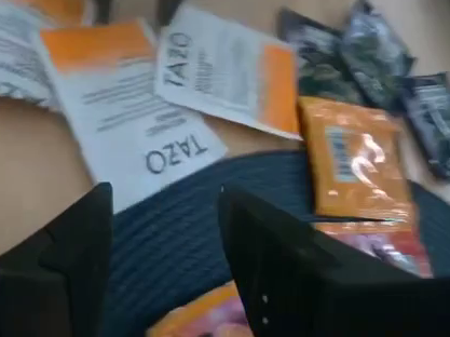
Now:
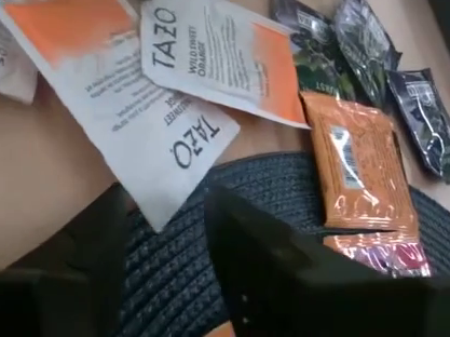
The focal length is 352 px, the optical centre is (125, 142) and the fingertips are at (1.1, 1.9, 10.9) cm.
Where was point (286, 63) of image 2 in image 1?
[288, 79]
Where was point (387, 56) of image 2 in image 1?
[397, 63]
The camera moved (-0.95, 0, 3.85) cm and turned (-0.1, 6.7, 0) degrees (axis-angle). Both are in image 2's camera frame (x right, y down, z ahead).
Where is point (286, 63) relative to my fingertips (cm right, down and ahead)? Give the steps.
Match in image 1: (288, 79)
Lens distortion: small
With the camera's turn undone = (288, 79) rotated by (0.1, -6.7, 0) degrees = (240, 81)
Disparity in x = 240 − 286 = -46 px
Pixels from centre = 240 − 125 = 115 px
Depth = (focal length × move right − pixels from centre × move ahead) / disparity = (352 × (-0.95) − 115 × 3.85) / (-46) = (-334.4 − 442.75) / (-46) = -777.15 / (-46) = 16.9 cm
Right of the camera = (x − centre x) × depth / focal length = (286 − 125) × 16.9 / 352 = 7.7 cm
Down from the camera = (y − centre y) × depth / focal length = (63 − 142) × 16.9 / 352 = -3.8 cm
From the fingertips = (right, down, depth) − fingertips = (7.7, -3.8, 16.9) − (1.1, 1.9, 10.9) = (6.6, -5.7, 6.0) cm
Between the fingers? no
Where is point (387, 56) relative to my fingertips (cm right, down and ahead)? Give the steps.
Match in image 1: (397, 63)
Lens distortion: small
With the camera's turn undone = (397, 63) rotated by (0.1, -6.7, 0) degrees = (337, 68)
Disparity in x = 337 − 387 = -50 px
Pixels from centre = 337 − 125 = 212 px
Depth = (focal length × move right − pixels from centre × move ahead) / disparity = (352 × (-0.95) − 212 × 3.85) / (-50) = (-334.4 − 816.2) / (-50) = -1150.6 / (-50) = 23.0 cm
Right of the camera ≈ 17.4 cm
Down from the camera ≈ -5.6 cm
From the fingertips = (right, down, depth) − fingertips = (17.4, -5.6, 23.0) − (1.1, 1.9, 10.9) = (16.3, -7.5, 12.1) cm
Between the fingers? no
